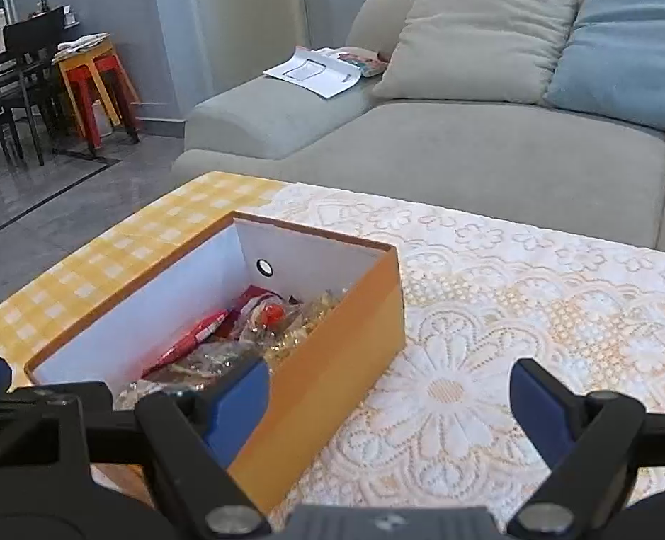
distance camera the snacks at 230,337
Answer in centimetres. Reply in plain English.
Somewhere near 54.1 centimeters.

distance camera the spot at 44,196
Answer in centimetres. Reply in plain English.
Somewhere near 233.5 centimeters.

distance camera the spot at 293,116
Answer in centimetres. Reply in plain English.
Somewhere near 115.2 centimeters.

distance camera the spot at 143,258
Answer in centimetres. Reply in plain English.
Somewhere near 78.3 centimeters.

